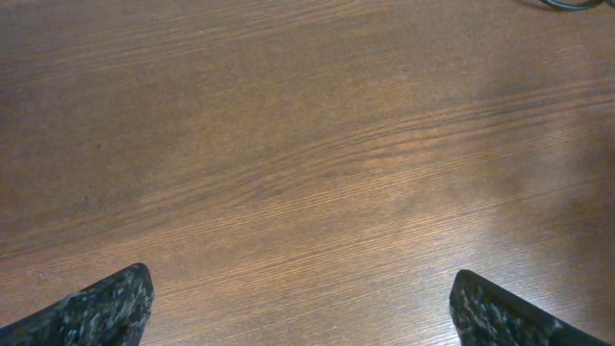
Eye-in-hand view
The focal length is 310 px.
[request] What is the depth value of the spot at (129, 58)?
(a) 324 millimetres (b) 497 millimetres (c) 761 millimetres
[reply] a
[request] Find the distance between the spot at (109, 85) and the camera.
(a) 620 millimetres (b) 318 millimetres (c) 2360 millimetres (d) 1210 millimetres
[reply] b
[request] For the spot at (434, 37) and the spot at (489, 253), how much farther from the camera is the first?
(a) 23 millimetres (b) 46 millimetres (c) 32 millimetres
[reply] b
[request] Tell me the distance between the camera and the spot at (189, 293).
(a) 700 millimetres (b) 441 millimetres (c) 1113 millimetres (d) 277 millimetres
[reply] d
[request] Find the distance between the spot at (76, 234) and the camera.
(a) 484 millimetres (b) 286 millimetres (c) 100 millimetres (d) 169 millimetres
[reply] b
